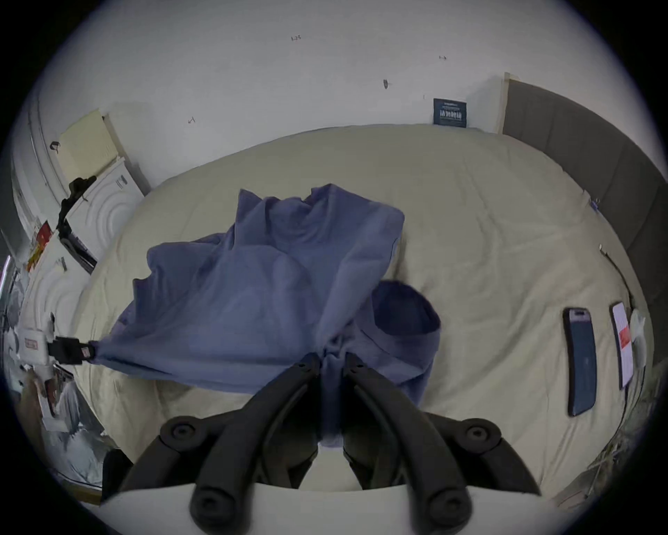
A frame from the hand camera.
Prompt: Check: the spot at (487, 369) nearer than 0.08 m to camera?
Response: nope

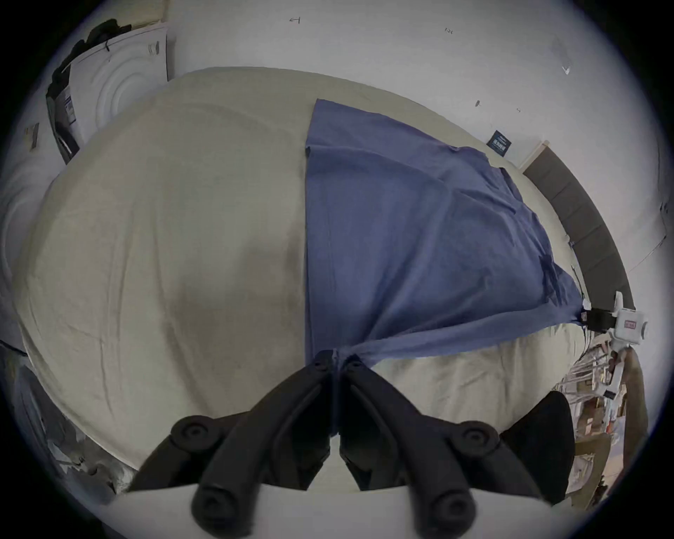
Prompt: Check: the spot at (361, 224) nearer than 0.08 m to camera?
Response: nope

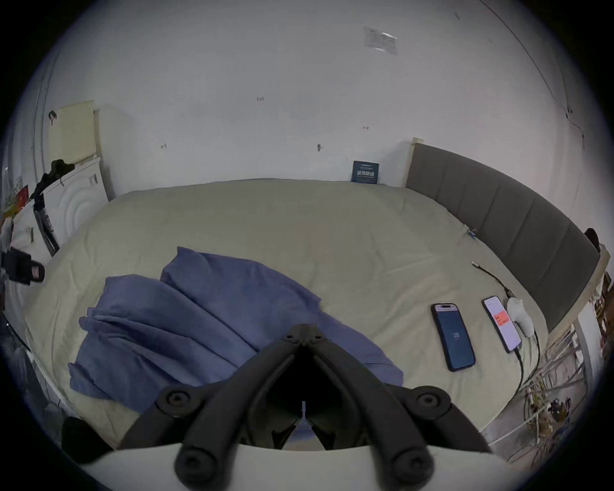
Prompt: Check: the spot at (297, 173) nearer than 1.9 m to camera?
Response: yep

